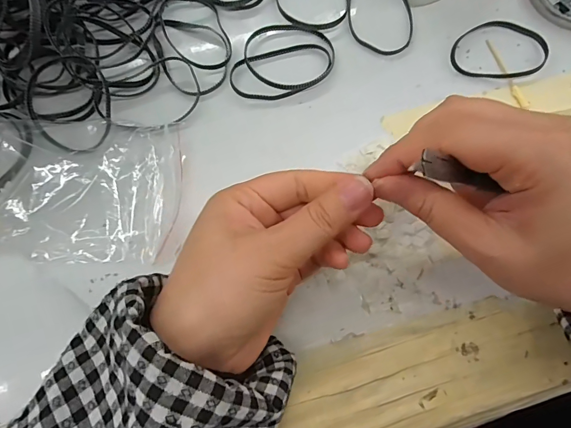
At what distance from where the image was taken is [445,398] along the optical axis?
0.733ft

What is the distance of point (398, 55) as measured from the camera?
27.3 centimetres

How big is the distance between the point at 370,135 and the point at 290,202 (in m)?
0.096

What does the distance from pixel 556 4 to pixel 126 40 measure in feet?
1.047

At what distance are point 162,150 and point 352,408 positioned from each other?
0.195m

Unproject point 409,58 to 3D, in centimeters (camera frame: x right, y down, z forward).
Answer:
(9.2, -11.5, 27.2)

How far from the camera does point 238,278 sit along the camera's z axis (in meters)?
0.166

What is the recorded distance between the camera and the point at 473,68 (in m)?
0.268

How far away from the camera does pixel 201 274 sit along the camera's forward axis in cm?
17.1

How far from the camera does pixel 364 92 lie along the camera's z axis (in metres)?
0.270

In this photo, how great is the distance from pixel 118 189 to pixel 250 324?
0.125m

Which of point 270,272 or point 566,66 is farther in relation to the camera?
point 566,66

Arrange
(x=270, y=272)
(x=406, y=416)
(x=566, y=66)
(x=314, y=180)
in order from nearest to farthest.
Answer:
(x=270, y=272), (x=314, y=180), (x=406, y=416), (x=566, y=66)

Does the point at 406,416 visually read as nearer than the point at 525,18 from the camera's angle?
Yes

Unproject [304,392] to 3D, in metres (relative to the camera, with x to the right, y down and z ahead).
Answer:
(0.011, 0.103, 0.225)

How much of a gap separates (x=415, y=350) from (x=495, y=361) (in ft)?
0.159

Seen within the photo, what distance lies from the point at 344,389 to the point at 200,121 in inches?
7.60

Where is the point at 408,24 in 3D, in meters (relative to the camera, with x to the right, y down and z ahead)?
(0.092, -0.142, 0.275)

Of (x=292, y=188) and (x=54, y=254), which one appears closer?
(x=292, y=188)

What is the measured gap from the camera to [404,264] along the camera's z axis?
0.784 ft

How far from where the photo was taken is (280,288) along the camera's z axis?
0.562 feet

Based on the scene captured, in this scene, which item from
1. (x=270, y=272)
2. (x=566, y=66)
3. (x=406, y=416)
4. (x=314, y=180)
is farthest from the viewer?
(x=566, y=66)

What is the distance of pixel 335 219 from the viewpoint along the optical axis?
176mm
